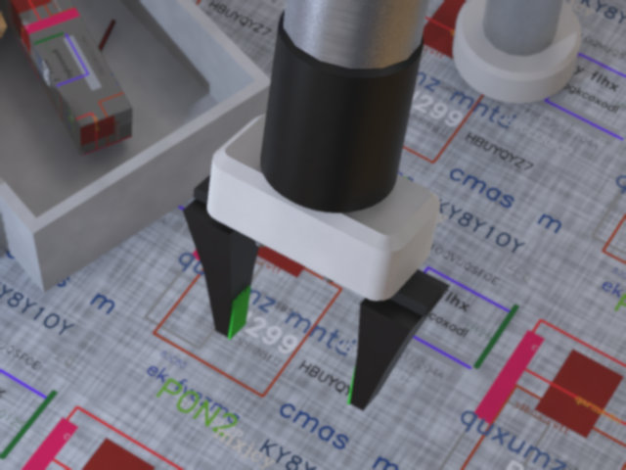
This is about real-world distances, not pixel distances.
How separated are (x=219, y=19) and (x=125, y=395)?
0.326m

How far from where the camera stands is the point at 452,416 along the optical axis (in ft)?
3.918

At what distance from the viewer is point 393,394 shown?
3.944 feet

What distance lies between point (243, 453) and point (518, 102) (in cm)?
34.6

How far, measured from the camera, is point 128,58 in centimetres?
134.4

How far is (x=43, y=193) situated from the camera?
1277mm

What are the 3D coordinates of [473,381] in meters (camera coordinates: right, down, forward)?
(0.108, 0.098, 1.209)

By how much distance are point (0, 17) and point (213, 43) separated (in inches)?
6.02

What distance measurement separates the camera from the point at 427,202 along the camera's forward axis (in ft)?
2.441

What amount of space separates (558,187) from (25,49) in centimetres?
39.9

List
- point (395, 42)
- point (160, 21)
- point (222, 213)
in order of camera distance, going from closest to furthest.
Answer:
point (395, 42)
point (222, 213)
point (160, 21)

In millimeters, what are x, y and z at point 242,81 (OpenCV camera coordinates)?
(-50, -107, 1266)

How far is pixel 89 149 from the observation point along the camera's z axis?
4.198ft

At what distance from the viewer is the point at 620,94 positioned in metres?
1.342

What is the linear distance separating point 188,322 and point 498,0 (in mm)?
317

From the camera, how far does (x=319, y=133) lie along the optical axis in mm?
701

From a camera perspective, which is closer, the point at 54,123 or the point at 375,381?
the point at 375,381

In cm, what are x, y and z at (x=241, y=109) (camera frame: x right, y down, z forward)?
(-4.9, -8.6, 124.1)

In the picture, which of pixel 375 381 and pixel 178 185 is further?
pixel 178 185

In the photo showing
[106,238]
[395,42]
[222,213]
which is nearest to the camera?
[395,42]

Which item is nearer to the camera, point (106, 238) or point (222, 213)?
point (222, 213)

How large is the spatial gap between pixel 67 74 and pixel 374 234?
1.938 feet

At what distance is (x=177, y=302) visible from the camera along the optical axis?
1.236 metres
